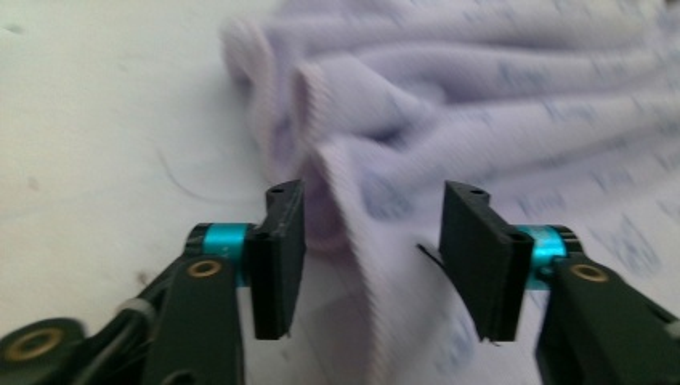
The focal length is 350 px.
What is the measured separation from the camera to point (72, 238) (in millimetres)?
116

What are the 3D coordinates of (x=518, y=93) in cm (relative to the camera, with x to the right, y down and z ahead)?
(8.0, -4.4, 15.4)

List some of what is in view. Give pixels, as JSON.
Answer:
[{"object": "towel", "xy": [480, 103]}]

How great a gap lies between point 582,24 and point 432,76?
0.107m

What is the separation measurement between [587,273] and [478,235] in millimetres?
22

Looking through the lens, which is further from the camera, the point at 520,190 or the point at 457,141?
the point at 520,190

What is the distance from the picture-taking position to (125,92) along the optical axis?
0.521 ft

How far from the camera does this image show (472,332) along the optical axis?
0.100 metres

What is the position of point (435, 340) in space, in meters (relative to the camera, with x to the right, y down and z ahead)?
(0.026, 0.040, 0.095)

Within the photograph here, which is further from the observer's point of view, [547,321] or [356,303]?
[356,303]

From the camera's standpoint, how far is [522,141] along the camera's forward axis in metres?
0.134

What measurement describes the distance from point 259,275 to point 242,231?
0.037ft

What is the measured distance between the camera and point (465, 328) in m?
0.099

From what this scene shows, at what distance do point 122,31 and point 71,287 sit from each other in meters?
0.143

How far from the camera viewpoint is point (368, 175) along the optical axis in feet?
0.328

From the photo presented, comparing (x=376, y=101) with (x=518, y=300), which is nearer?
(x=518, y=300)

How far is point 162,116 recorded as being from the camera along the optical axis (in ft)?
0.507

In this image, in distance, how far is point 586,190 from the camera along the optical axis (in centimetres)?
17.0
